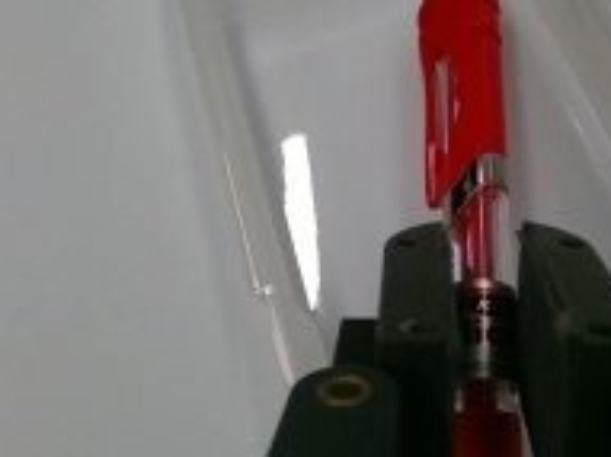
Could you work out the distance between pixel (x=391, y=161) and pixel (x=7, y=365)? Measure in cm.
around 8.4 cm

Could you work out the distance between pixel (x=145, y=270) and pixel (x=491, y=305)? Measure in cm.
around 7.9 cm

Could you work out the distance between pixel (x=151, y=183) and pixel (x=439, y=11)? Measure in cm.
around 7.0 cm

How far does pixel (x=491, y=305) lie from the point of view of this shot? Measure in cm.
around 8.6 cm

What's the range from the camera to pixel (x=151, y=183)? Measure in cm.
around 15.1 cm

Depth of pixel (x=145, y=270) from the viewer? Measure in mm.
around 144 mm

